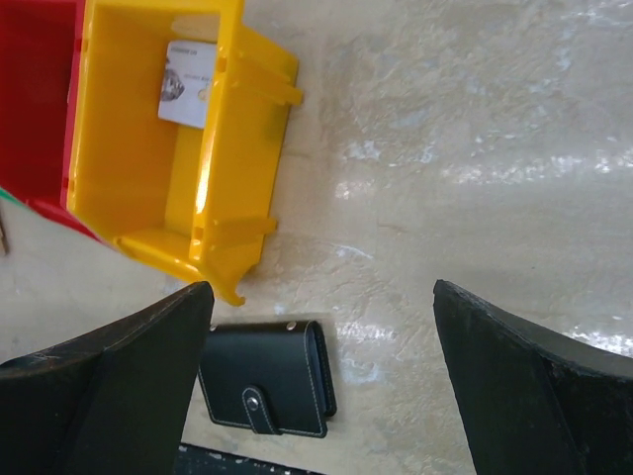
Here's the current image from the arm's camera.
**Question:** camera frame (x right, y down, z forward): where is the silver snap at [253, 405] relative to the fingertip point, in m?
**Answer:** -0.049, 0.098, 0.127

